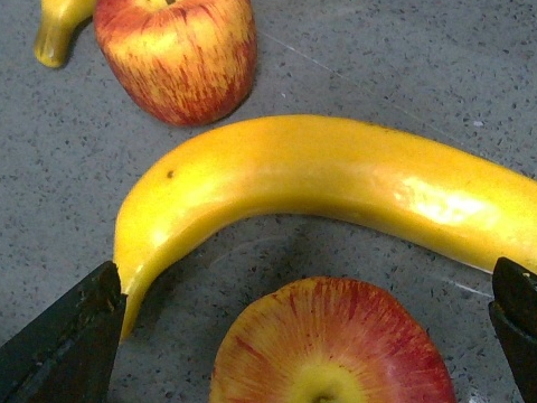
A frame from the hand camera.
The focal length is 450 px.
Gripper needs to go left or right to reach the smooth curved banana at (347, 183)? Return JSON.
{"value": "right"}

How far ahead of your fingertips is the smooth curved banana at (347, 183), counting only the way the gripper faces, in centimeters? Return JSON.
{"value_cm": 6.2}

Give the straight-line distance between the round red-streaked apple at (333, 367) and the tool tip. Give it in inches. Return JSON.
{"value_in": 1.3}

